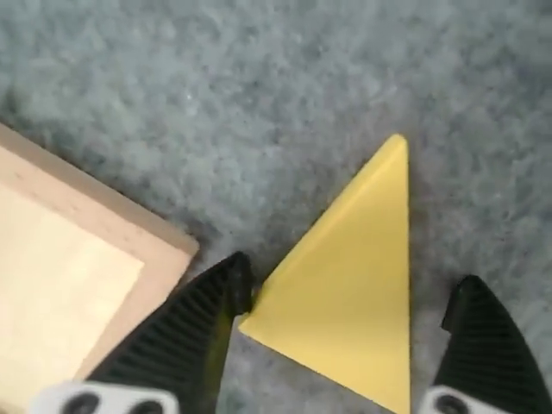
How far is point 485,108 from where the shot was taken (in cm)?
8.5

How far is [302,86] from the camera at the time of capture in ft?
0.276

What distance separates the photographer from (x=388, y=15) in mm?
78

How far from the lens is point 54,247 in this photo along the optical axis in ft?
0.356

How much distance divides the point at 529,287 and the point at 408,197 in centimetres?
4.5

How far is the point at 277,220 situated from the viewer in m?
0.100

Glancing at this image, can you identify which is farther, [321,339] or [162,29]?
[321,339]

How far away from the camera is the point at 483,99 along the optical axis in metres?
0.084

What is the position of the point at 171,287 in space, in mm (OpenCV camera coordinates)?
(-31, 22, 109)

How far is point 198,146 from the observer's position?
9.1 cm

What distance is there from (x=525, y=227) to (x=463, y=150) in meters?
0.028

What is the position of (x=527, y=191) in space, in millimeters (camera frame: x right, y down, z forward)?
(58, -4, 93)

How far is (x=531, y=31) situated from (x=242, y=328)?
0.104 metres

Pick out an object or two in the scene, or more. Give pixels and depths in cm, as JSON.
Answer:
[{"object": "yellow triangle", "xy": [362, 250], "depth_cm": 10.4}]

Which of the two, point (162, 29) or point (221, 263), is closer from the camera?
point (162, 29)

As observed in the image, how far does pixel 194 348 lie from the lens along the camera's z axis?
87 millimetres
